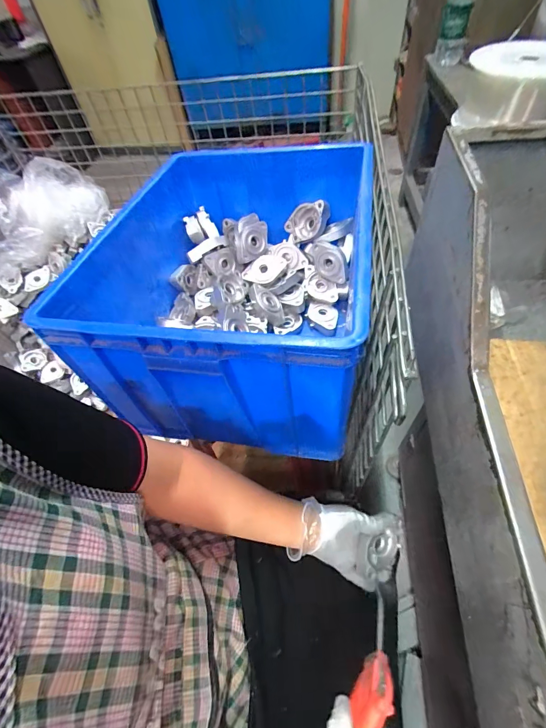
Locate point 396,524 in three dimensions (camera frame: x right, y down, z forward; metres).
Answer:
(0.189, 0.245, 0.510)

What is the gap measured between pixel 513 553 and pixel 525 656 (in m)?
0.07

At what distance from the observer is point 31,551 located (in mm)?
194

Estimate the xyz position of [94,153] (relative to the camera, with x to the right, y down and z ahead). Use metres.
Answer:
(-0.612, -0.721, 1.149)

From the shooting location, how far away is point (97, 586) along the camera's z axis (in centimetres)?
21.3

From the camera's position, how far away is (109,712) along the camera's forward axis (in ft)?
0.66

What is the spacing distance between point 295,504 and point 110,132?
49.75 inches

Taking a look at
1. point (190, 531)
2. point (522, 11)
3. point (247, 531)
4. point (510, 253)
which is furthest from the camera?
point (522, 11)

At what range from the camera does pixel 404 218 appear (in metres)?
2.07

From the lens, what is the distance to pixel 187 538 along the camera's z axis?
46.5 centimetres

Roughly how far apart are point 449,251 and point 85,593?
47.8 centimetres

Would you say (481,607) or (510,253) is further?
(510,253)

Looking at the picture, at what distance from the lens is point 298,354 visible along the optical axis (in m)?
0.36

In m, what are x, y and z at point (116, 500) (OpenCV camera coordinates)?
(-0.130, 0.113, 0.278)

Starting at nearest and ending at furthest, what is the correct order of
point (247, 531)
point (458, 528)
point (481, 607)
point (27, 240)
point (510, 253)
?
point (481, 607), point (458, 528), point (247, 531), point (510, 253), point (27, 240)

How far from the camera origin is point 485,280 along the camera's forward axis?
342 millimetres

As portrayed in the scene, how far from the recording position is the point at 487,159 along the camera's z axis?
0.47 metres

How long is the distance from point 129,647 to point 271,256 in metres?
0.68

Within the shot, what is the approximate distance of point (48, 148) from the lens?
3.776ft

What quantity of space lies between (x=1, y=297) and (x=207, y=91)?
885 millimetres

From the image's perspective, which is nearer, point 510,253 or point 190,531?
point 190,531

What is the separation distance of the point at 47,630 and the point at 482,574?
1.085 ft

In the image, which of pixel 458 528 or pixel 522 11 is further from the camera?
pixel 522 11
